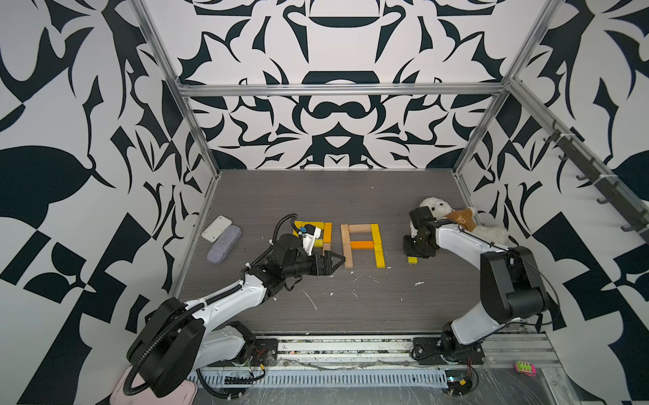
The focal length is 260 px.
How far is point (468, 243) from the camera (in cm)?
56.8
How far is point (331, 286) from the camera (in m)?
0.890
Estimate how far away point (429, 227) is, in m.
0.699
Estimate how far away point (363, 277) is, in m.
0.906
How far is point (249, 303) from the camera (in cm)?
56.8
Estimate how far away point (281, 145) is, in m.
1.170
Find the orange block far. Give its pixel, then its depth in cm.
(369, 245), 97.1 cm
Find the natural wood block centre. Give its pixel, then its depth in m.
(345, 227), 1.016 m
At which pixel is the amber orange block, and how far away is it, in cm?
(328, 227), 102.4 cm
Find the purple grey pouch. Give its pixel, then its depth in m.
(225, 244), 0.946 m
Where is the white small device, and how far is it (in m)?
(218, 227), 1.002 m
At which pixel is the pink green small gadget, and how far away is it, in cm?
(525, 368), 70.8 cm
